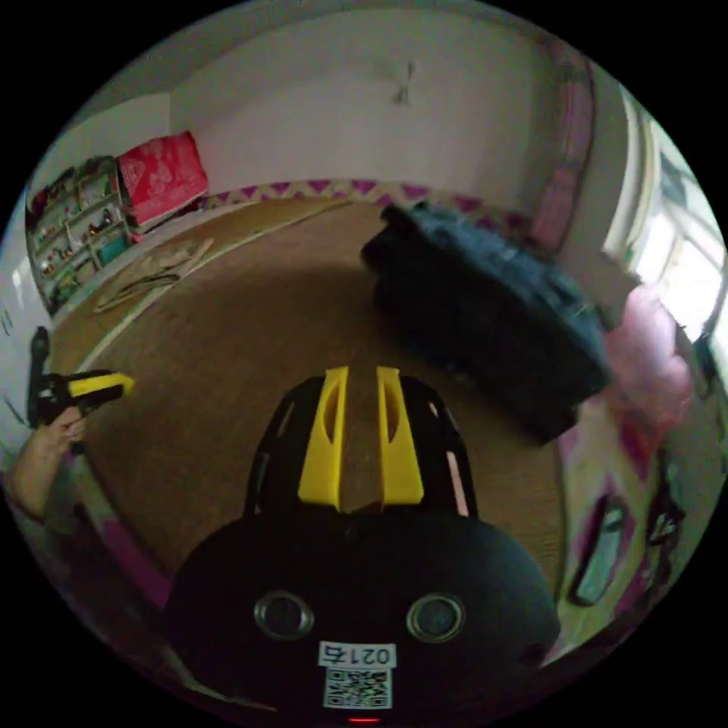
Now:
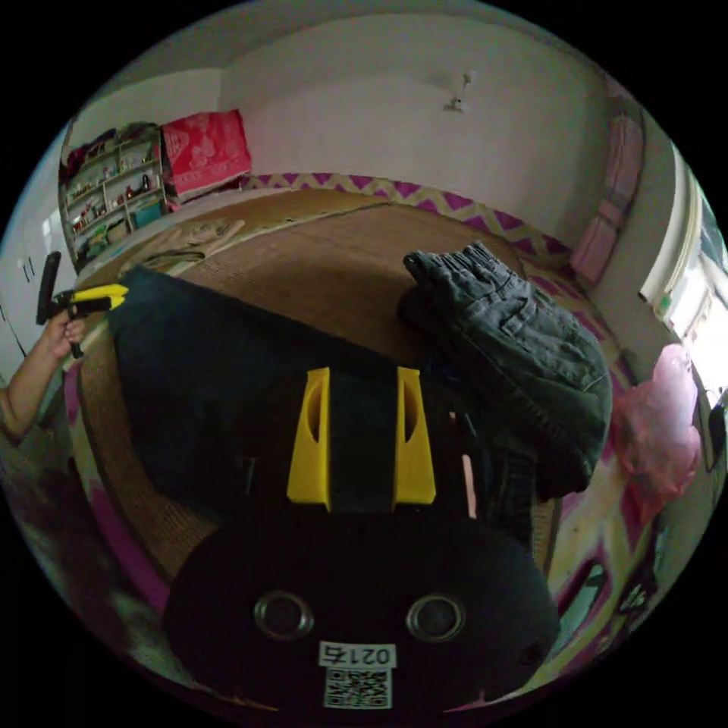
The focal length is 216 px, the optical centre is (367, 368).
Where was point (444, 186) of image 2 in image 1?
[401, 178]
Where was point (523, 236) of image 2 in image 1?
[481, 216]
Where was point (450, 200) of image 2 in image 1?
[408, 191]
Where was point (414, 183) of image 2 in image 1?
[371, 179]
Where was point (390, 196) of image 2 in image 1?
[349, 195]
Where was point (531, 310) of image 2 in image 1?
moved
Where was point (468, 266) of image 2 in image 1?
moved
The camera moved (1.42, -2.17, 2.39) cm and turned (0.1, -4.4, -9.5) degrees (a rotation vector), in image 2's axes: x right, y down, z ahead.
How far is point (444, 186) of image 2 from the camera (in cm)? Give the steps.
In image 1: (401, 178)
Lens distortion: too large to triangulate
Depth by eye: about 115.8 cm
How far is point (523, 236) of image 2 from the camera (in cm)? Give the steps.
In image 1: (481, 216)
Lens distortion: too large to triangulate
Depth by eye: about 108.6 cm
